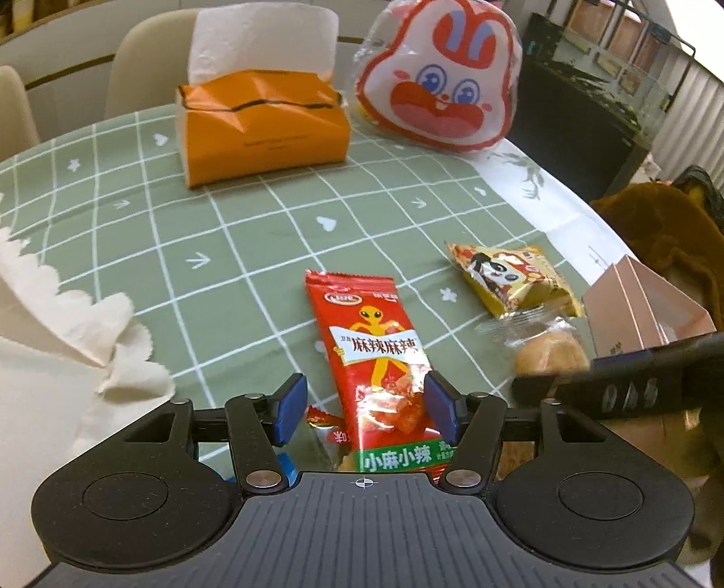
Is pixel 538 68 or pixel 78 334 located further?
pixel 538 68

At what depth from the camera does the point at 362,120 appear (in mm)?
390

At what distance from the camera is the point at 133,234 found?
0.203 m

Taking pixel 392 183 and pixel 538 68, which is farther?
pixel 538 68

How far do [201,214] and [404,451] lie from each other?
0.214 m

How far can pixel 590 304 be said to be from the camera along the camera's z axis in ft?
0.881

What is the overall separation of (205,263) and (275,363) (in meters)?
0.086

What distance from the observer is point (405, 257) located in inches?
9.95

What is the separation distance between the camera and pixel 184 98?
8.15 inches

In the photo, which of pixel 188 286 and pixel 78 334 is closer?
pixel 78 334

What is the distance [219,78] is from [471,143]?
309 mm

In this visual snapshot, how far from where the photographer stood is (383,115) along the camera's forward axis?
0.354 meters

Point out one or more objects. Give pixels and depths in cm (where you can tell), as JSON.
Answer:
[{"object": "clear-wrapped round bun", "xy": [550, 353]}, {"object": "yellow panda packet", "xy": [512, 275], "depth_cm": 22.8}, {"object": "pink box", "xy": [634, 307], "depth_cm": 20.9}, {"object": "rabbit-face bag", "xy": [441, 76], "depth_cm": 31.4}, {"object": "green checked tablecloth", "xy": [254, 235], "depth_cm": 22.9}, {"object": "long red snack packet", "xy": [377, 362], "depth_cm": 16.0}]

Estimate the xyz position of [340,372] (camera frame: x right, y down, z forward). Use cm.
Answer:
(-1.1, 3.4, 15.7)

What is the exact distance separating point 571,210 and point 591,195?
63.88 inches

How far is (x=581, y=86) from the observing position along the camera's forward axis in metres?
1.388

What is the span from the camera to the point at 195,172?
0.767ft

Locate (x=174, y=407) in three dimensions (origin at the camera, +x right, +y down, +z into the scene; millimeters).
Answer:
(-55, 31, 85)
